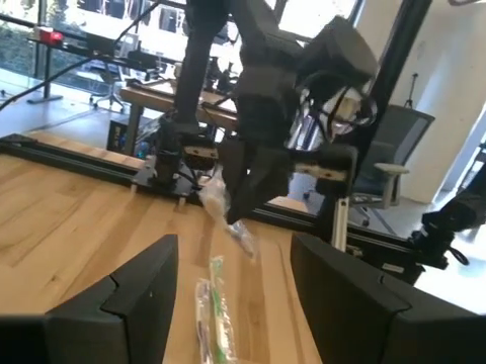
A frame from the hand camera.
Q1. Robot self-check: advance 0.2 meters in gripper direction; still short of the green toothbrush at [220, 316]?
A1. yes

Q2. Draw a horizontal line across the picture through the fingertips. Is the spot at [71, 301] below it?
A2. yes

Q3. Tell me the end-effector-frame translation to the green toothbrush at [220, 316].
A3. right 0.004 meters / down 0.246 meters / forward 0.239 meters

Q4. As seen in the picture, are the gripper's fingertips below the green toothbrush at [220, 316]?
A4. no

